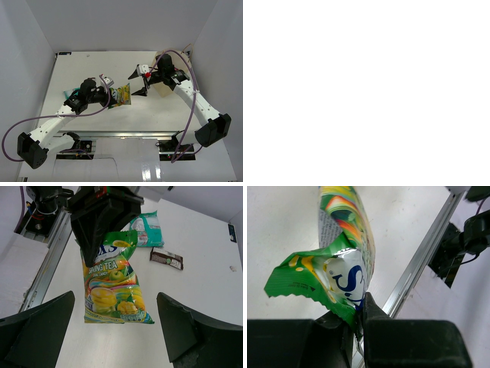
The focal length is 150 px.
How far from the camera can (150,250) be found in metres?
0.548

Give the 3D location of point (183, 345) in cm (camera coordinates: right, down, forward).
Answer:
(3.7, 4.0, 8.7)

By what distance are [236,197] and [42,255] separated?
0.835 metres

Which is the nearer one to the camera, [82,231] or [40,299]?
[82,231]

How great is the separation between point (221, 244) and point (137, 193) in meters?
0.674

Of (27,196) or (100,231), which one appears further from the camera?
(27,196)

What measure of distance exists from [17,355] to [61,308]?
1.99 inches

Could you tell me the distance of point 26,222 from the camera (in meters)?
0.470

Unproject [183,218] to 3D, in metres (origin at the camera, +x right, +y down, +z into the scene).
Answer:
(0.279, -0.276, 0.664)

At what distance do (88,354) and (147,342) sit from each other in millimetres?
164

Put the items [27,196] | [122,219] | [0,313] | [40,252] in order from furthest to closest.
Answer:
[27,196], [40,252], [0,313], [122,219]

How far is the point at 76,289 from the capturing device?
0.427m

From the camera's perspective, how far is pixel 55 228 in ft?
1.612

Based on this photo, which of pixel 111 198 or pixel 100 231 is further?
pixel 100 231

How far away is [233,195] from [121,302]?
2.542 ft

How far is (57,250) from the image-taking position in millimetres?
463

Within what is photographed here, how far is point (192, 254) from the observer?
0.592 metres

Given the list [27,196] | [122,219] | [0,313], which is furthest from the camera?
[27,196]

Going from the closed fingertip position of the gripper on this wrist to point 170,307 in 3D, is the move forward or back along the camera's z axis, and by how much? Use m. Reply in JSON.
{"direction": "back", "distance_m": 0.039}

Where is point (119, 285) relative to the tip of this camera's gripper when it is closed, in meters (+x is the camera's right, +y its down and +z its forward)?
(0.003, -0.007, 0.067)

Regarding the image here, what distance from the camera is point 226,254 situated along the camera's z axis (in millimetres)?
642

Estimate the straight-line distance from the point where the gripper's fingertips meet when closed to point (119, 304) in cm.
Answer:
7.5

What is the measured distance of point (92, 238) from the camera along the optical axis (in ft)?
0.734

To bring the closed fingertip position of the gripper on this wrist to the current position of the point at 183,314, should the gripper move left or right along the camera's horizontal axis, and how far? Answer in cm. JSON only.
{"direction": "right", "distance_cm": 4.4}

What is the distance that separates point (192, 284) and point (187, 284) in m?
0.019

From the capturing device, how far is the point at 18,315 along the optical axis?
0.283 ft

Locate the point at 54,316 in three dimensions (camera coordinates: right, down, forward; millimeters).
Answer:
(-48, 27, 107)
